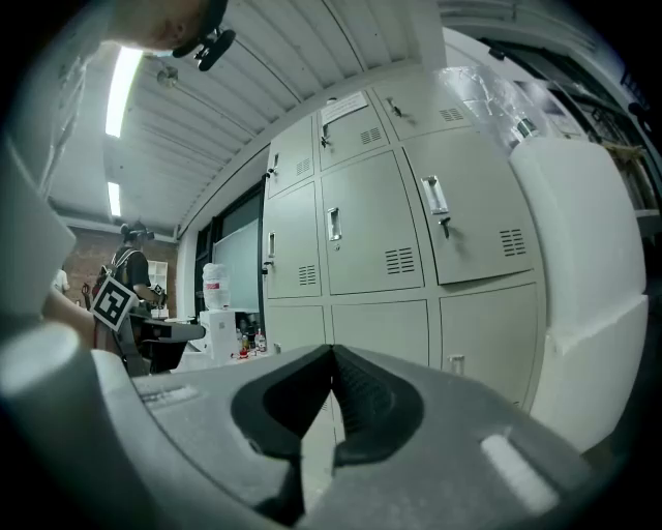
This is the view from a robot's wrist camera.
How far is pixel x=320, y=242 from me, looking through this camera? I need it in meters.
Its depth is about 0.504 m.
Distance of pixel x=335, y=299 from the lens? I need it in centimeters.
Pixel x=335, y=299 sits about 45.7 cm away.
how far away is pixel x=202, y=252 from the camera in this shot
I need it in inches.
Roughly 118.5 in from the viewpoint.
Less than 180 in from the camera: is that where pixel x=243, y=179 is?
Yes.
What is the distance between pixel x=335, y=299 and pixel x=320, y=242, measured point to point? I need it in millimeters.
The distance is about 189 mm.
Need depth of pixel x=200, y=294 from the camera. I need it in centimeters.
Approximately 270.3 cm.
